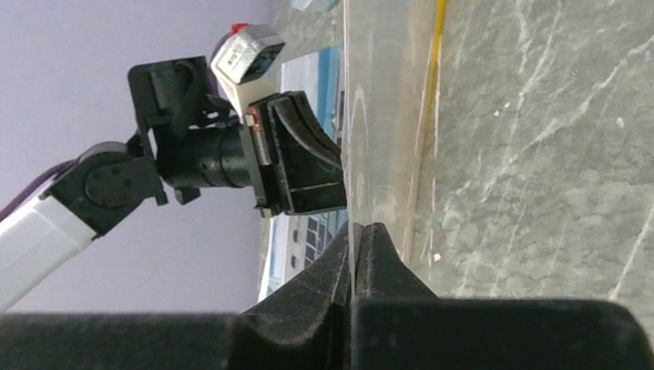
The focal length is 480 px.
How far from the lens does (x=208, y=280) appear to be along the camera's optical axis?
2.727 ft

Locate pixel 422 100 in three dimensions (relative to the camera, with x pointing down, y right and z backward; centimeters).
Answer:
(-7.0, 8.0, -38.9)

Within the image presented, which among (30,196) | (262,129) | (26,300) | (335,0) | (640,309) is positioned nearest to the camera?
(640,309)

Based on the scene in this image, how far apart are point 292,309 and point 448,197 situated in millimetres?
297

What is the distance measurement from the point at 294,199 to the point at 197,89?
12.6 centimetres

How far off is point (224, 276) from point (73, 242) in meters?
0.43

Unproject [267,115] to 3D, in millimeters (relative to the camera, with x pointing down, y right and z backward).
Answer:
(-57, -47, -399)

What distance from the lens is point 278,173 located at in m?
0.41

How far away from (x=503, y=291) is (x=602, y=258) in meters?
0.08

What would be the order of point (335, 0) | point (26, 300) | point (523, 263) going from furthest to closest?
point (26, 300), point (335, 0), point (523, 263)

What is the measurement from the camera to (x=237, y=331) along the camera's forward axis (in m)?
0.04

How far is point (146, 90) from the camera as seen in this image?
0.42 m

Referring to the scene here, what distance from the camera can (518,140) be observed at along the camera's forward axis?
29.4 cm

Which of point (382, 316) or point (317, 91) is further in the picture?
point (317, 91)

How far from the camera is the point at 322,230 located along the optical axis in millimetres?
582

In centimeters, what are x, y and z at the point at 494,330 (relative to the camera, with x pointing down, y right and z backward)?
(1.0, 1.1, -3.2)

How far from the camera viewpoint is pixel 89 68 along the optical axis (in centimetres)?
76.0

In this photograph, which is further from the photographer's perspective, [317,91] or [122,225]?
[122,225]

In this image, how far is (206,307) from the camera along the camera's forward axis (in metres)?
0.83

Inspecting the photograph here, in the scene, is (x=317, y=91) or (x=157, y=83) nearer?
(x=157, y=83)

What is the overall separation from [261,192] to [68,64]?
0.50 meters

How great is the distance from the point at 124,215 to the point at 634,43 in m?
0.40

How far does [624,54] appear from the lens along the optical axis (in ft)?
0.74
